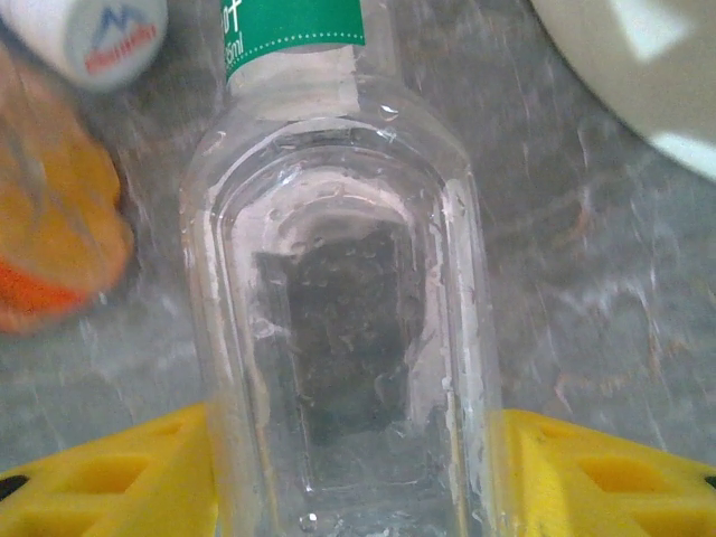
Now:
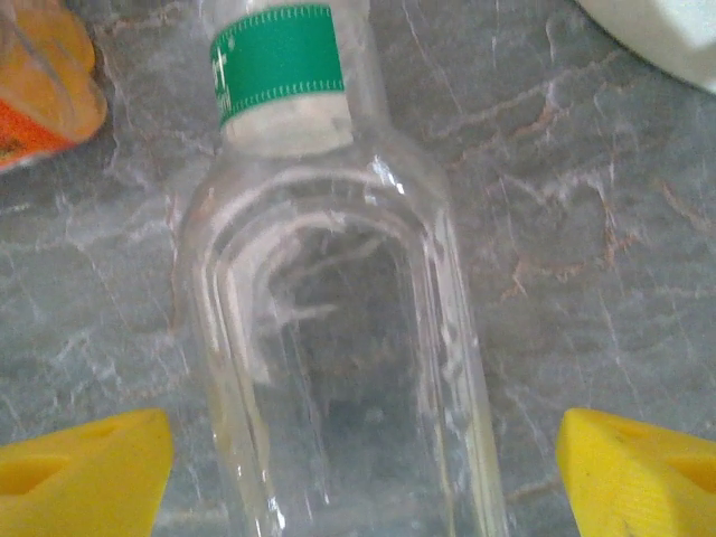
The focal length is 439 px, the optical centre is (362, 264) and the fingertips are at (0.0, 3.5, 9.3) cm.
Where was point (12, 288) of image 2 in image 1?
[37, 420]
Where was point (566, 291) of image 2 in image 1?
[611, 403]
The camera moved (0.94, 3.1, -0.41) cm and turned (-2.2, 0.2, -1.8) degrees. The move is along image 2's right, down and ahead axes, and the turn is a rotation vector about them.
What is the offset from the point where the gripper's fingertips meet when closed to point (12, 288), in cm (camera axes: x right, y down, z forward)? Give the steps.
In image 1: (37, 420)
Lens distortion: small
Without the rotation = (37, 420) rotated by (2.2, -0.2, 1.8) degrees = (34, 391)
Shift in y = 391 - 288 = 103 px
Pixels from centre = 391 - 264 = 127 px
Depth = (focal length * move down - pixels from centre * move ahead) / shift = (439 * 3.1 - 127 * (-0.41)) / 103 = (1360.9 - (-52.07)) / 103 = 1412.97 / 103 = 13.7 cm
Right of the camera: about -11.1 cm
Down from the camera: about 0.7 cm
From the fingertips = (right, down, depth) - fingertips = (-11.1, 0.7, 13.7) - (0.0, 3.5, 9.3) = (-11.1, -2.8, 4.4) cm
Would the fingertips close on that exact spot? no
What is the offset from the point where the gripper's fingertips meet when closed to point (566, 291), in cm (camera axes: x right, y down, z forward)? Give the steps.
In image 1: (611, 403)
Lens distortion: small
Without the rotation = (611, 403) rotated by (2.2, -0.2, 1.8) degrees = (602, 392)
Shift in y = 392 - 291 = 101 px
Pixels from centre = 392 - 264 = 128 px
Depth = (focal length * move down - pixels from centre * move ahead) / shift = (439 * 3.1 - 128 * (-0.41)) / 101 = (1360.9 - (-52.48)) / 101 = 1413.38 / 101 = 14.0 cm
Right of the camera = (x - centre x) * depth / focal length = (566 - 362) * 14.0 / 439 = 6.5 cm
Down from the camera = (y - centre y) * depth / focal length = (291 - 264) * 14.0 / 439 = 0.9 cm
From the fingertips = (right, down, depth) - fingertips = (6.5, 0.9, 14.0) - (0.0, 3.5, 9.3) = (6.5, -2.6, 4.7) cm
Would the fingertips close on that exact spot? no
